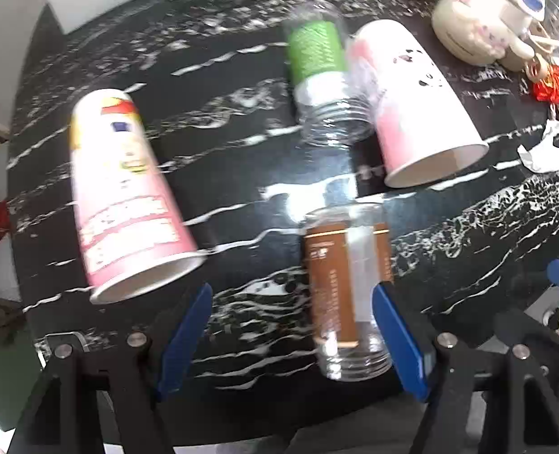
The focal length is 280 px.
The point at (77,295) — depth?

Around 223 mm.

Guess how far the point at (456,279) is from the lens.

That's 224 mm.

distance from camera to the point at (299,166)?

It's roughly 231 mm from the lens.

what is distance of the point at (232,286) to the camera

Maybe 225 mm.

